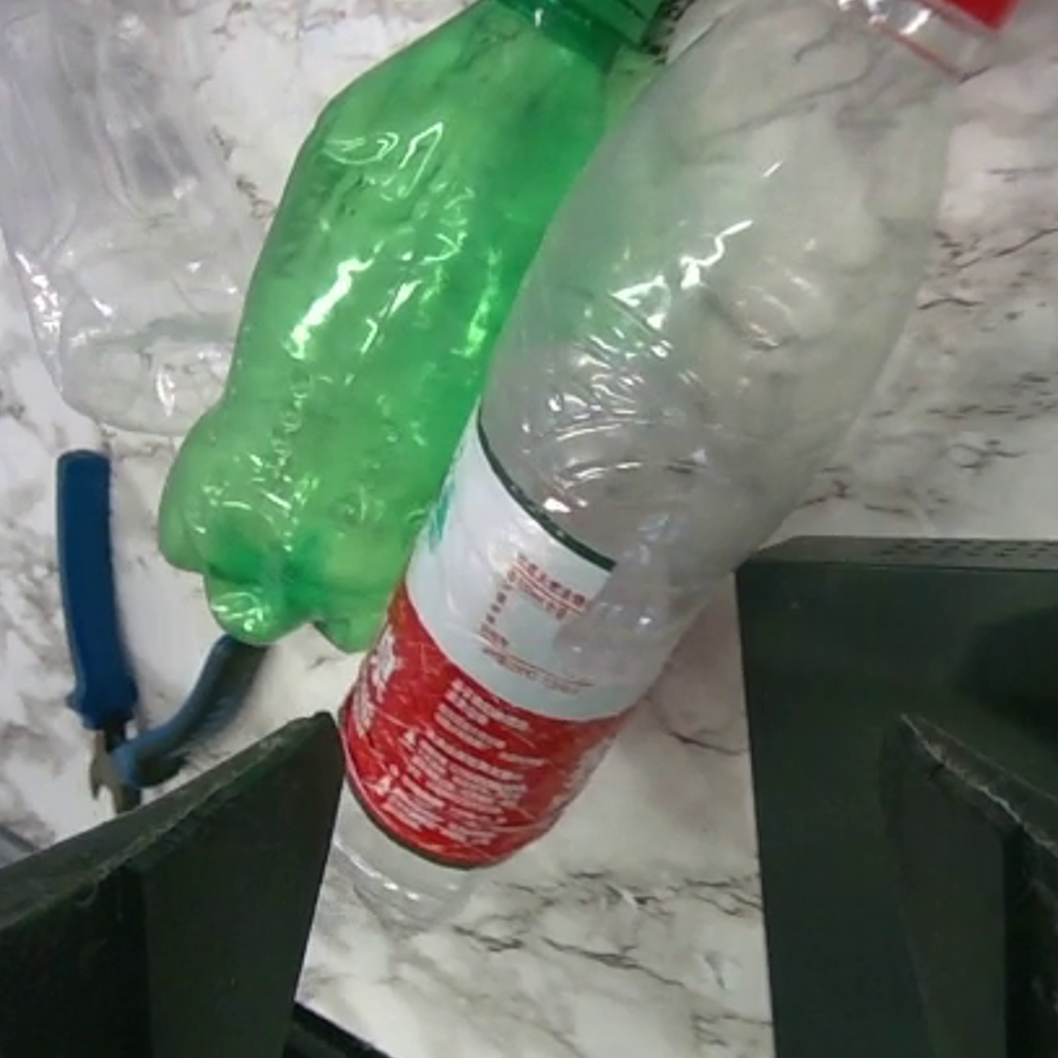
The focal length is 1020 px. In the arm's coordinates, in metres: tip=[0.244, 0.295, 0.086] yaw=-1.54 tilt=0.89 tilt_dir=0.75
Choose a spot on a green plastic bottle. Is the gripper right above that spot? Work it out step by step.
Green plastic bottle: at (432, 175)
Spot straight below the gripper: (776, 668)
Offset right in the image ≈ -0.056 m
Offset up in the image ≈ 0.087 m
Image right, in the arm's axes = (cos(yaw), sin(yaw)) = (cos(-1.54), sin(-1.54)) = (0.031, -1.000)
Image up, in the arm's axes = (-sin(yaw), cos(yaw)) = (1.000, 0.031)
Move = offset right × image right + offset up × image up = -0.056 × (0.031, -1.000) + 0.087 × (1.000, 0.031) = (0.085, 0.059) m
Goal = tip + move = (0.244, 0.295) + (0.085, 0.059) = (0.329, 0.354) m
Length of the move = √(0.085² + 0.059²) = 0.103 m
Lined up (within 0.02 m)? 0.103 ≥ 0.02, so no
